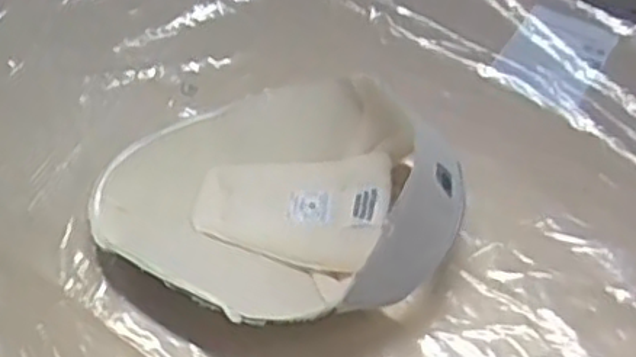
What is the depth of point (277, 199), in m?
0.54
